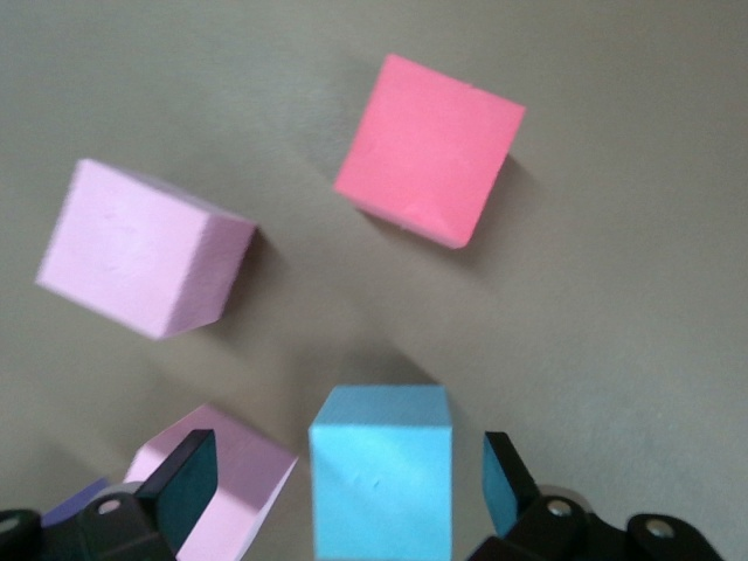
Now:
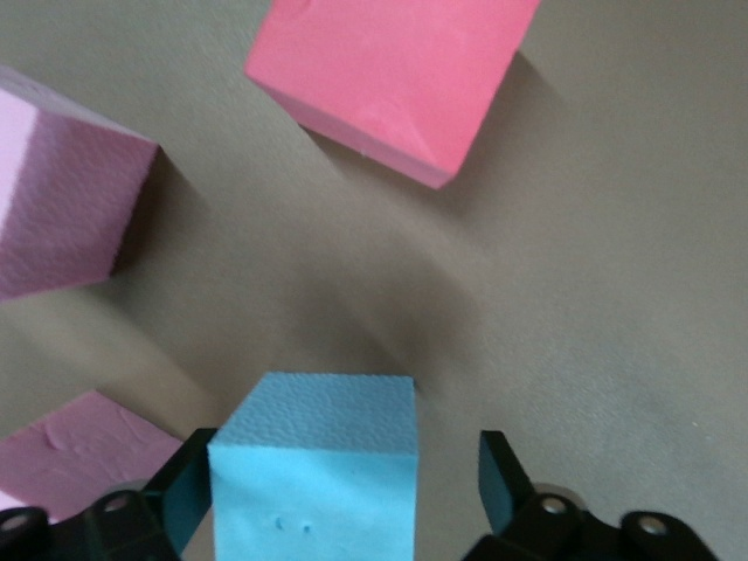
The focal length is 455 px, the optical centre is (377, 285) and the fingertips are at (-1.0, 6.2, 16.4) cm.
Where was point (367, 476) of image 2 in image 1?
[416, 446]
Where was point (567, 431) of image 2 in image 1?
[562, 424]
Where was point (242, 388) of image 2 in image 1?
[315, 400]
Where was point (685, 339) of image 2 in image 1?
[646, 351]
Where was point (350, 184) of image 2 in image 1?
[393, 247]
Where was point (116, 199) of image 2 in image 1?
[231, 264]
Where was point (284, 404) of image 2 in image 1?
[354, 403]
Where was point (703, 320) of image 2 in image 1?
[657, 337]
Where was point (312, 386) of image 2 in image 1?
[372, 392]
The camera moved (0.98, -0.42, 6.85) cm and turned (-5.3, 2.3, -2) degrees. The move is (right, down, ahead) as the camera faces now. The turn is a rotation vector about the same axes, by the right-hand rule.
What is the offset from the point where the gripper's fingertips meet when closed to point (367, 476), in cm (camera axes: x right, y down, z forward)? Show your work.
Match in image 1: (416, 446)
Lens distortion: small
Corrected for the turn = (416, 446) rotated by (5.3, -2.3, 2) degrees = (392, 401)
Parallax in y = 401 − 476 = -75 px
Pixels from centre = 401 − 285 = 116 px
Depth = (focal length × move down − pixels from centre × move ahead) / parallax = (455 × (-0.42) − 116 × 6.85) / (-75) = (-191.1 − 794.6) / (-75) = -985.7 / (-75) = 13.1 cm
Right of the camera = (x − centre x) × depth / focal length = (367 − 377) × 13.1 / 455 = -0.3 cm
Down from the camera = (y − centre y) × depth / focal length = (476 − 285) × 13.1 / 455 = 5.5 cm
From the fingertips = (right, down, depth) − fingertips = (-0.3, 5.5, 13.1) − (-1.0, 6.2, 16.4) = (0.7, -0.7, -3.3) cm
Between the fingers? maybe
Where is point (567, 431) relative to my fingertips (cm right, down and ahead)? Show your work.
Match in image 1: (562, 424)
Lens distortion: small
Corrected for the turn = (562, 424) rotated by (5.3, -2.3, 2) degrees = (533, 383)
Parallax in y = 383 − 431 = -48 px
Pixels from centre = 383 − 285 = 98 px
Depth = (focal length × move down − pixels from centre × move ahead) / parallax = (455 × (-0.42) − 98 × 6.85) / (-48) = (-191.1 − 671.3) / (-48) = -862.4 / (-48) = 18.0 cm
Right of the camera = (x − centre x) × depth / focal length = (567 − 377) × 18.0 / 455 = 7.5 cm
Down from the camera = (y − centre y) × depth / focal length = (431 − 285) × 18.0 / 455 = 5.8 cm
From the fingertips = (right, down, depth) − fingertips = (7.5, 5.8, 18.0) − (-1.0, 6.2, 16.4) = (8.5, -0.4, 1.6) cm
Between the fingers? no
